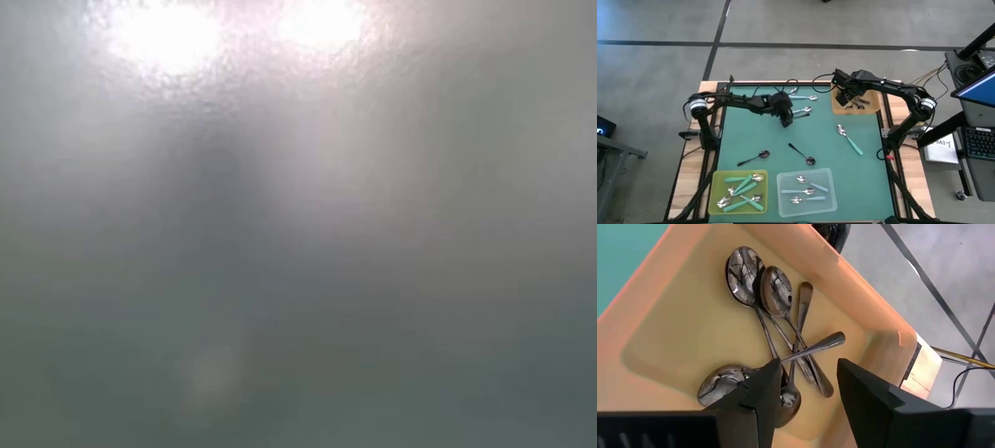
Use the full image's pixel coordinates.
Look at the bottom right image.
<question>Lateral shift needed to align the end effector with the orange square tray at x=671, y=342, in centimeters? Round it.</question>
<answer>12 cm to the left</answer>
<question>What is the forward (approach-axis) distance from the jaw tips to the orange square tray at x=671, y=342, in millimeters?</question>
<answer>74 mm</answer>
